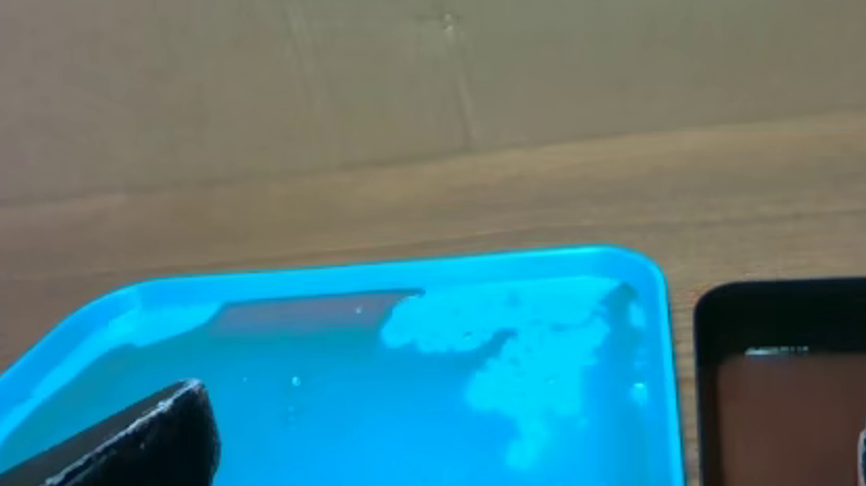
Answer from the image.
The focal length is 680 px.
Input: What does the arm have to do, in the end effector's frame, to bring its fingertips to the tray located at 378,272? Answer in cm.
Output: It's 11.0 centimeters to the left, 18.5 centimeters down and 32.1 centimeters forward.
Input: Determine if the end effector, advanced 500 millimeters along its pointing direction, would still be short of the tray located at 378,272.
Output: no
